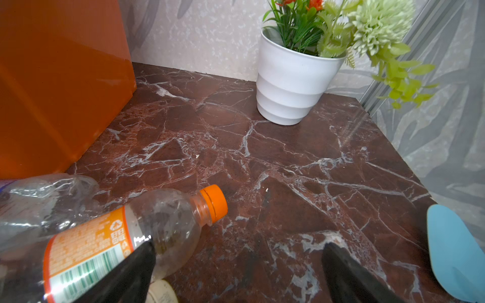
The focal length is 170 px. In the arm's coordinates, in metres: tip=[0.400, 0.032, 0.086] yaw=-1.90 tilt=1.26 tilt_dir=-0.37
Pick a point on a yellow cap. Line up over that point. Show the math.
Yellow cap: at (211, 193)
Spot straight below the gripper: (223, 281)
Offset right in the image ≈ -0.017 m
Offset up in the image ≈ 0.052 m
Image right, in the arm's axes = (cos(yaw), sin(yaw)) = (cos(-1.90), sin(-1.90)) = (-0.323, -0.946)
Image up, in the arm's axes = (-sin(yaw), cos(yaw)) = (0.946, -0.323)
Move = offset right · image right + offset up · image up = -0.017 · (-0.323, -0.946) + 0.052 · (0.946, -0.323) = (0.055, -0.001) m
Goal = tip + move = (0.400, 0.032) + (0.055, -0.001) = (0.455, 0.031) m
Distance to move = √(0.055² + (-0.001)²) = 0.055 m
Lined up before moving (within 0.02 m)? 0.055 ≥ 0.02, so no
